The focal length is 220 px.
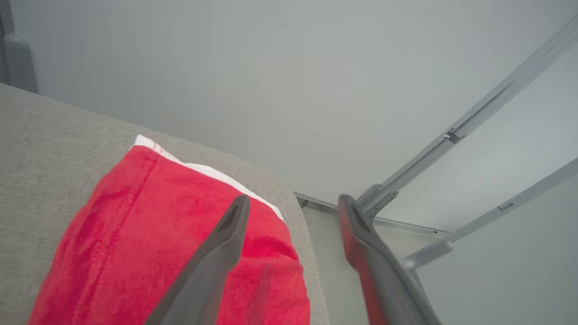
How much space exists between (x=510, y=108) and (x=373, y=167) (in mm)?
377

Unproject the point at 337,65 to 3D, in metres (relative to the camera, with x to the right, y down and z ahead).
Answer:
(0.106, -0.255, 0.487)

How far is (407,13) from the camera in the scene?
42.3 centimetres

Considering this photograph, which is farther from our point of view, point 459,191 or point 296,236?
point 459,191

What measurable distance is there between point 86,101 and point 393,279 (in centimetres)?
69.4

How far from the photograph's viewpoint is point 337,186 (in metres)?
0.77

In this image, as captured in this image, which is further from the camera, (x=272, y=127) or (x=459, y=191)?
(x=459, y=191)

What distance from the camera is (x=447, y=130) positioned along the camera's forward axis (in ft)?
2.06

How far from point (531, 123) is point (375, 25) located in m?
0.55

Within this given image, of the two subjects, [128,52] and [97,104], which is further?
[97,104]

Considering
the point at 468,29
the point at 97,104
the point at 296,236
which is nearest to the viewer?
the point at 296,236

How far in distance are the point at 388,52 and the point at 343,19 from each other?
0.12 metres

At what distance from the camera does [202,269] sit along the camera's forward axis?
68 millimetres

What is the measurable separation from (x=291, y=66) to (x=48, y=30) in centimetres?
47.4

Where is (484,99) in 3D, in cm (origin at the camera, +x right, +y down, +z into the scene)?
(50.8, -21.3, 56.2)

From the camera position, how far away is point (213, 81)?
0.49m

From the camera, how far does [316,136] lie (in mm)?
619

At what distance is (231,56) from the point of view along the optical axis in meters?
0.46

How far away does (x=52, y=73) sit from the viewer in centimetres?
44.3

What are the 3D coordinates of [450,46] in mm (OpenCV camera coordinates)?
(349, -293, 469)

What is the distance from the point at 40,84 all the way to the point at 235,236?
676 millimetres

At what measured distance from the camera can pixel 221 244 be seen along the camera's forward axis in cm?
7.8

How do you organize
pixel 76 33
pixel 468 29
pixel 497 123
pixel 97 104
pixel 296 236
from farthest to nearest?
pixel 497 123 → pixel 97 104 → pixel 468 29 → pixel 76 33 → pixel 296 236
